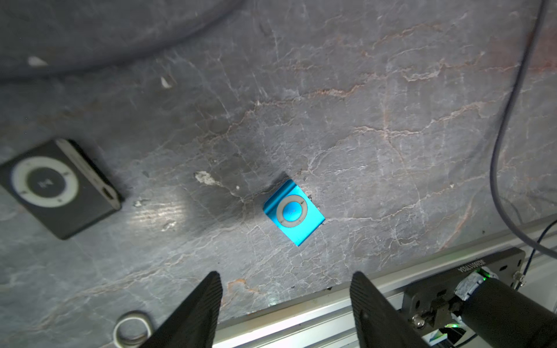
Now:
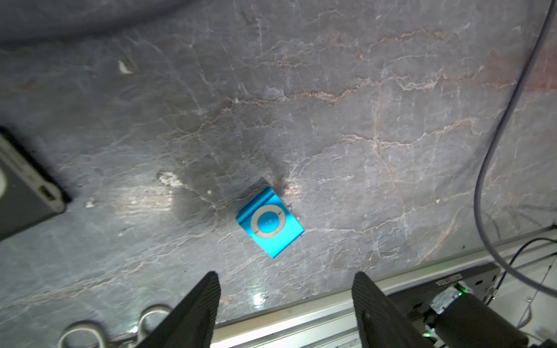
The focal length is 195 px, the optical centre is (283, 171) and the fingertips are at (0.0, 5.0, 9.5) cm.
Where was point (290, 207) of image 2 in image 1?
[310, 198]
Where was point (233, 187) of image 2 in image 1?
[258, 182]
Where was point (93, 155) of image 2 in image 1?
[141, 160]
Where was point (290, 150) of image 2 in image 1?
[307, 144]
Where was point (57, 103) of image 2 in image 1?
[113, 117]
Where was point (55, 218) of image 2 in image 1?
[111, 217]
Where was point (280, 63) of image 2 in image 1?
[294, 67]
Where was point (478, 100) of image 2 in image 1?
[482, 85]
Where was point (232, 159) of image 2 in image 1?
[257, 156]
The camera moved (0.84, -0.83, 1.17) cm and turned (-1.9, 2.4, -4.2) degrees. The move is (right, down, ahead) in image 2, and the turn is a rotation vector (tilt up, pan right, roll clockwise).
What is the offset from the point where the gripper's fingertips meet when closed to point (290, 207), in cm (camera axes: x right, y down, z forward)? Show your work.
Same point in image 1: (310, 198)
Lens distortion: small
With the camera's turn undone = (310, 198) rotated by (1.9, -2.4, 4.2) degrees = (300, 193)
Disparity in y = 193 - 207 = -14 px
Pixels from centre = 193 - 171 = 22 px
Depth = (focal length × move down - pixels from centre × move ahead) / disparity = (195 × (-0.83) - 22 × 1.17) / (-14) = (-161.85 - 25.74) / (-14) = -187.59 / (-14) = 13.4 cm
Right of the camera ≈ 0.5 cm
Down from the camera ≈ 2.3 cm
Offset = (right, down, depth) - fingertips = (0.5, 2.3, 13.4) - (0.0, 5.0, 9.5) = (0.5, -2.7, 3.9) cm
Between the fingers? no
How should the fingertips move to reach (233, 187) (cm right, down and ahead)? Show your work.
Same point in image 1: (258, 182)
Lens distortion: small
With the camera's turn undone = (258, 182) rotated by (1.9, -2.4, 4.2) degrees = (249, 173)
Disparity in x = 249 - 233 = 16 px
Pixels from centre = 249 - 283 = -34 px
Depth = (focal length × move right - pixels from centre × move ahead) / disparity = (195 × 0.84 - (-34) × 1.17) / 16 = (163.8 - (-39.78)) / 16 = 203.58 / 16 = 12.7 cm
Right of the camera = (x - centre x) × depth / focal length = (233 - 283) × 12.7 / 195 = -3.3 cm
Down from the camera = (y - centre y) × depth / focal length = (187 - 171) × 12.7 / 195 = 1.0 cm
Offset = (right, down, depth) - fingertips = (-3.3, 1.0, 12.7) - (0.0, 5.0, 9.5) = (-3.3, -4.0, 3.2) cm
Between the fingers? no
